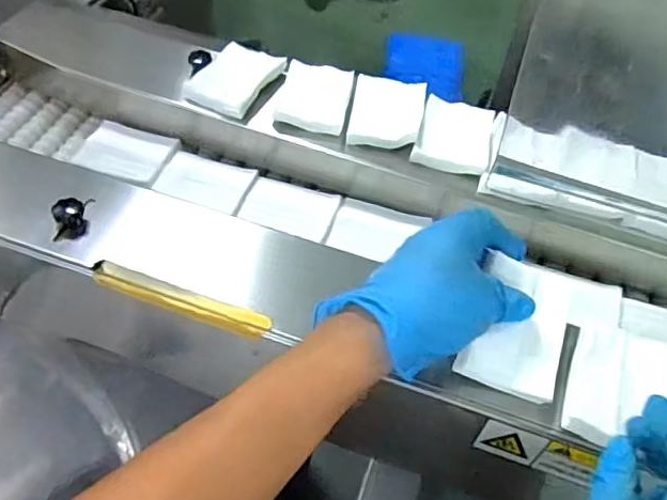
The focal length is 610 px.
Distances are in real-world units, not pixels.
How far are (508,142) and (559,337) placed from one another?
22.2cm

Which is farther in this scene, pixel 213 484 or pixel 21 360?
pixel 21 360

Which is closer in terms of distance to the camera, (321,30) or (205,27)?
(205,27)

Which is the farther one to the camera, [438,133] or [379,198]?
[379,198]

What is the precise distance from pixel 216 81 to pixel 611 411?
1.516 ft

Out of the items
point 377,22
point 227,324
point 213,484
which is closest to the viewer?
point 213,484

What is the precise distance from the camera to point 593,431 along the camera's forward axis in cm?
39.2

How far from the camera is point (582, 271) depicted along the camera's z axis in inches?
23.21

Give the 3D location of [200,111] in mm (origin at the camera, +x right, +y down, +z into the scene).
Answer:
(-132, -138, 605)

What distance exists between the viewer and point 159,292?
1.497 ft

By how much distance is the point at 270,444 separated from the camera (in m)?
0.308

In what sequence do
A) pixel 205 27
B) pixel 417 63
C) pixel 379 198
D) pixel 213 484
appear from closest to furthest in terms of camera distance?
pixel 213 484
pixel 379 198
pixel 417 63
pixel 205 27

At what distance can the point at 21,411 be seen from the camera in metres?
0.775

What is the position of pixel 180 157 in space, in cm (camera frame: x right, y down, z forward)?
(-15.7, -9.5, 62.2)

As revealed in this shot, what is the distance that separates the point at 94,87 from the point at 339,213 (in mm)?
306

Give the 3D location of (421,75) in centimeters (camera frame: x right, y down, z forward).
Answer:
(14.5, -28.8, 99.8)

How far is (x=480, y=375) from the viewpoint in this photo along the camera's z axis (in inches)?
16.15

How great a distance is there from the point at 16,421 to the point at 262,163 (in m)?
0.454

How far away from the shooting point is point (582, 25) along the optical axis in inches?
30.61

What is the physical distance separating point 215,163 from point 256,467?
0.382 meters

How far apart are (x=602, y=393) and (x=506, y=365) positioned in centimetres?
7.5

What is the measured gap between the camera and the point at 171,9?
1.487 meters

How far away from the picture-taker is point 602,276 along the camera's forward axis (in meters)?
0.585
